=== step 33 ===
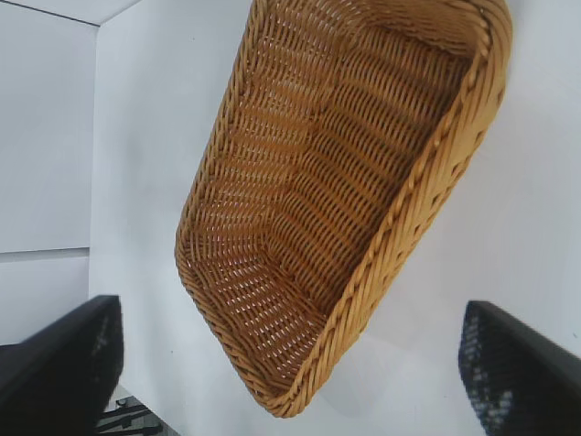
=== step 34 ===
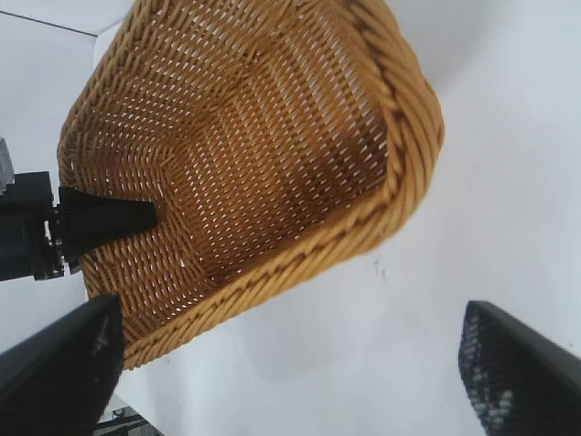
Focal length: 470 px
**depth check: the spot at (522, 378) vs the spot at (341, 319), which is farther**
spot at (341, 319)

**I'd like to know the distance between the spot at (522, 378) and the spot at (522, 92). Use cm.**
23.5

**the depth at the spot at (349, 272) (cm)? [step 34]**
36.6

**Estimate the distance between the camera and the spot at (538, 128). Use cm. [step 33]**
27.4

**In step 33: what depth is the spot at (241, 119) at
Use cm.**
35.8

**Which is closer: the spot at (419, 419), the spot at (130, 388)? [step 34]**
spot at (419, 419)

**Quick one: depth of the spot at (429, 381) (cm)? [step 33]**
31.9

